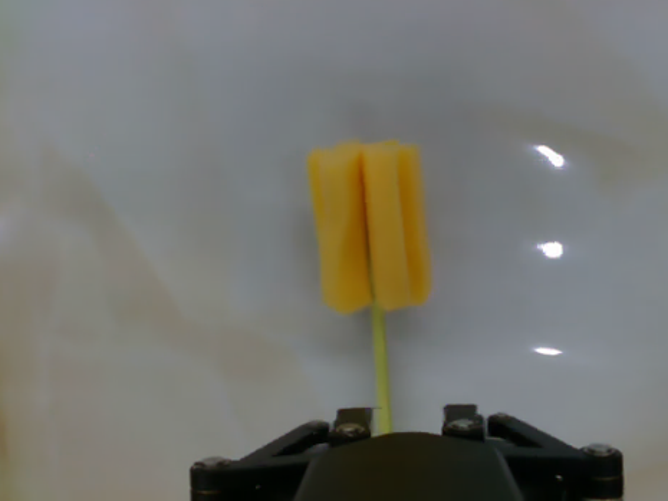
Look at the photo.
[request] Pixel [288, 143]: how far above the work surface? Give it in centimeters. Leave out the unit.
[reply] 0.0
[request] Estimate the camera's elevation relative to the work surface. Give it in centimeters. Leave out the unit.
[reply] 31.5
